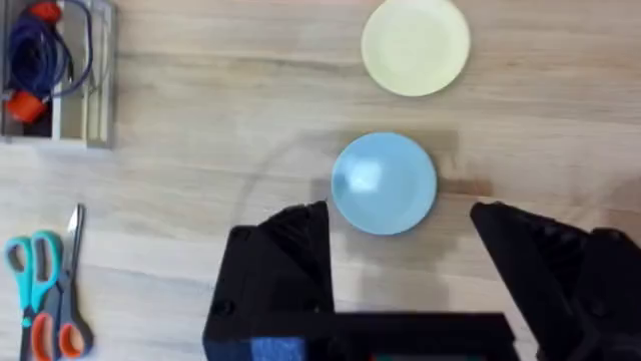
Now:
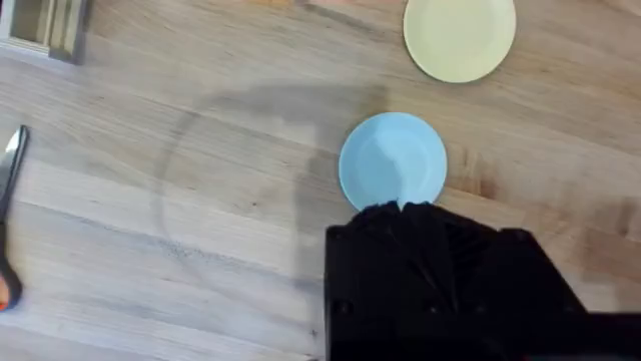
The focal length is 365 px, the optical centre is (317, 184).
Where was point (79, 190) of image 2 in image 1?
[126, 249]
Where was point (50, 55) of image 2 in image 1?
[88, 146]
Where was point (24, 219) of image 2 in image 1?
[89, 279]
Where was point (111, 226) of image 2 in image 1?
[153, 275]
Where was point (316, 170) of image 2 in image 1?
[314, 199]
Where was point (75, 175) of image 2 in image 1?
[121, 237]
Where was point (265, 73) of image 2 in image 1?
[255, 124]
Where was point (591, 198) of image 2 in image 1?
[600, 177]
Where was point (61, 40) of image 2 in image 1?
[97, 133]
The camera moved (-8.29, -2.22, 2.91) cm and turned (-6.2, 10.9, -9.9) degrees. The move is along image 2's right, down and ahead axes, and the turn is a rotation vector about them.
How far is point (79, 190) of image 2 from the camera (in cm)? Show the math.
Match in image 1: (126, 249)
Lens distortion: small
Without the rotation = (126, 249) rotated by (6.2, -10.9, 9.9) degrees = (23, 171)
Shift in x = 23 - 79 = -56 px
Pixels from centre = 23 - 317 = -294 px
Depth = (focal length * move right - pixels from centre * move ahead) / shift = (365 * (-8.29) - (-294) * 2.91) / (-56) = (-3025.85 - (-855.54)) / (-56) = -2170.31 / (-56) = 38.8 cm
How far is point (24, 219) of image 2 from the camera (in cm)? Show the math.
Match in image 1: (89, 279)
Lens distortion: small
Without the rotation = (89, 279) rotated by (6.2, -10.9, 9.9) degrees = (-28, 197)
Shift in x = -28 - 24 = -52 px
Pixels from centre = -28 - 317 = -345 px
Depth = (focal length * move right - pixels from centre * move ahead) / shift = (365 * (-8.29) - (-345) * 2.91) / (-52) = (-3025.85 - (-1003.95)) / (-52) = -2021.9 / (-52) = 38.9 cm
